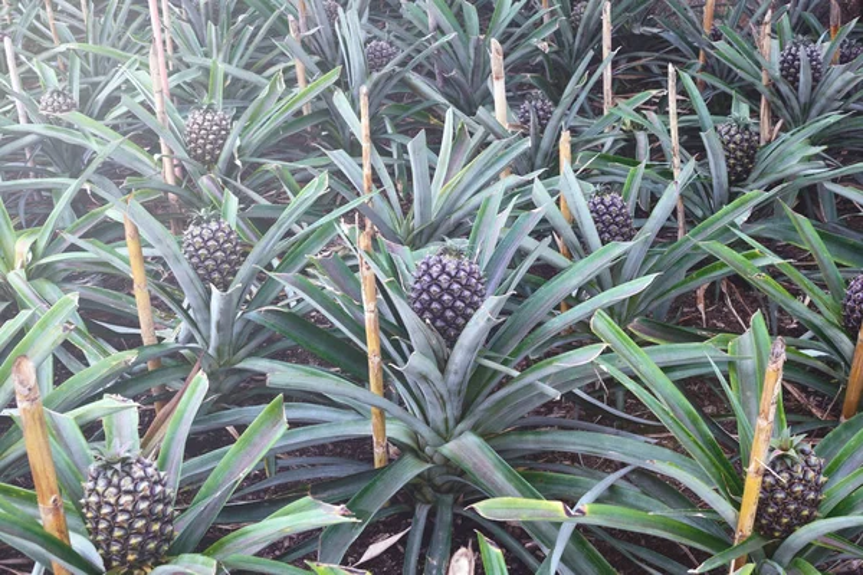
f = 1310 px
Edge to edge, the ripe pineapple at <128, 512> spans 0.11 m.
